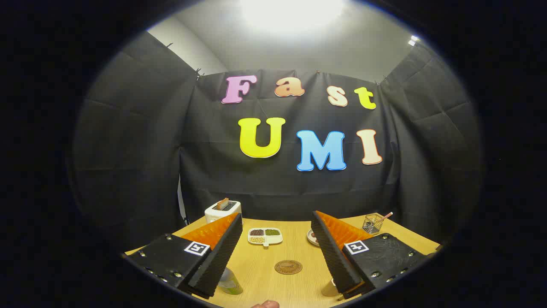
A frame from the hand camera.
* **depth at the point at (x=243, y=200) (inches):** 32.5
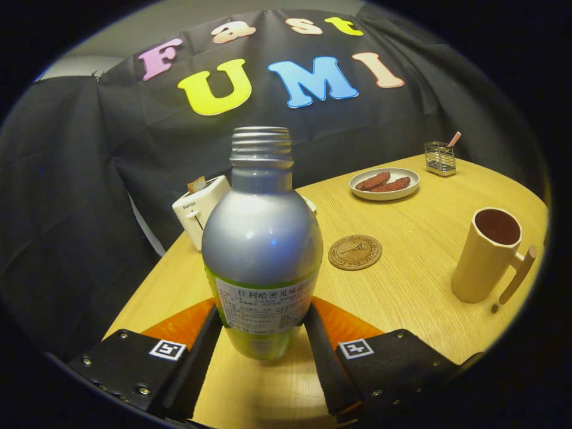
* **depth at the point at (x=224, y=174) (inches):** 29.1
